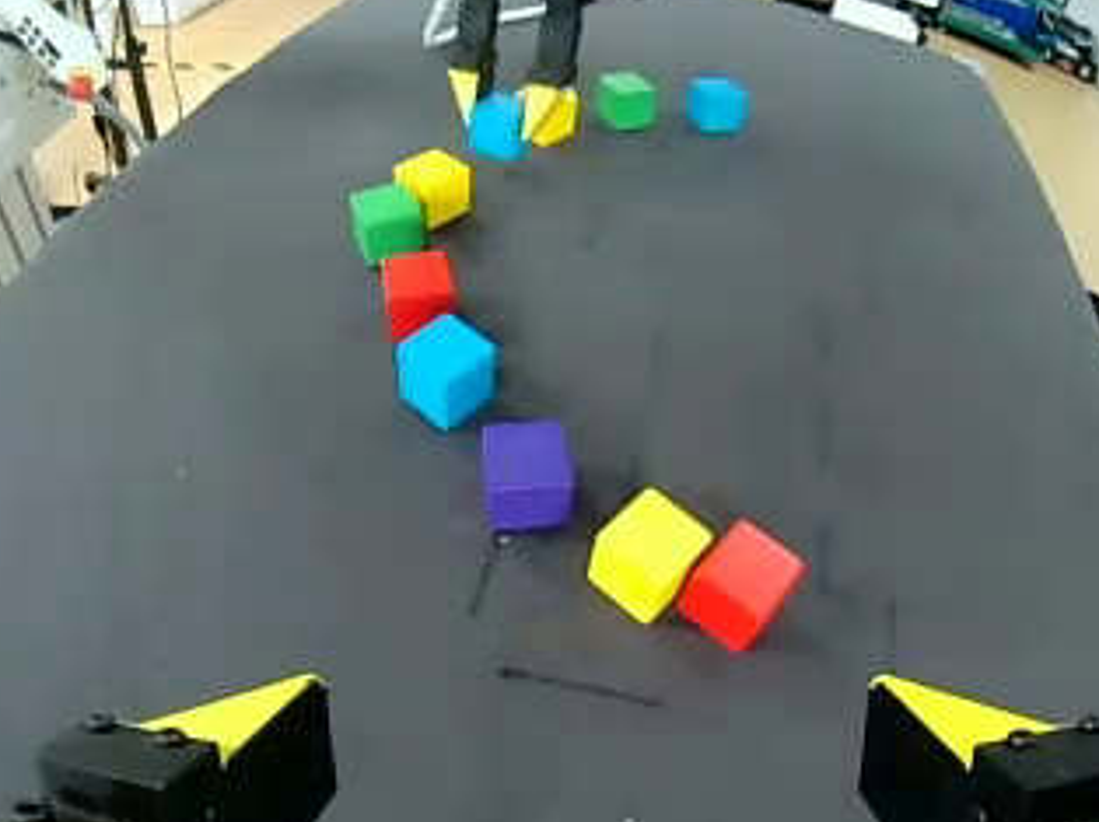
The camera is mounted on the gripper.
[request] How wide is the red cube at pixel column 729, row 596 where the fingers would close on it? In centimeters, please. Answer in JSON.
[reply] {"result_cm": 3.0}
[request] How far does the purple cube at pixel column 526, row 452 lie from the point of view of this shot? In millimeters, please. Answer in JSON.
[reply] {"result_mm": 267}
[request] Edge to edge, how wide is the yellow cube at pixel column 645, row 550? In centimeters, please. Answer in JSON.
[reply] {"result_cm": 3.1}
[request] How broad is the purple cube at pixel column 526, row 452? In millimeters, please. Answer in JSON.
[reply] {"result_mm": 31}
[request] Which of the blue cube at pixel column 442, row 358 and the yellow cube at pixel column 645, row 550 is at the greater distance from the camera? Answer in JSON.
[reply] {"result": "blue cube"}
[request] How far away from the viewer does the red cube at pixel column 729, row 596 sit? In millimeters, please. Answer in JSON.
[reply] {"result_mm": 243}
